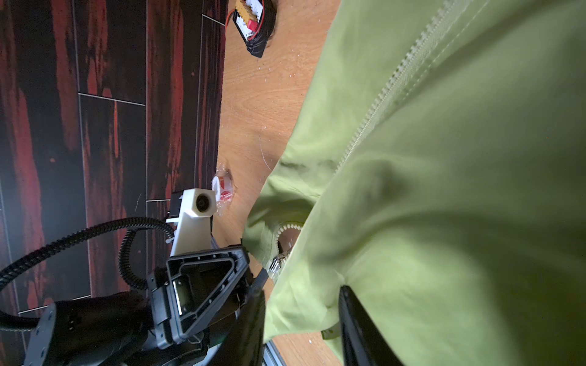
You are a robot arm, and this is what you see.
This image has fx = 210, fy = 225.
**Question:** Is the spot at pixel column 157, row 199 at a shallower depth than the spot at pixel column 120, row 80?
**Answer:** nope

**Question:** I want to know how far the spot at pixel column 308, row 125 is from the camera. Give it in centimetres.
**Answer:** 18.6 centimetres

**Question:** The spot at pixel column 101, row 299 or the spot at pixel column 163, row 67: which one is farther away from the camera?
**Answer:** the spot at pixel column 163, row 67

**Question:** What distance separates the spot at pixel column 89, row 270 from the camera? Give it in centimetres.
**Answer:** 50.4 centimetres

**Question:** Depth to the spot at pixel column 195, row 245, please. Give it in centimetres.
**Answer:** 22.1 centimetres

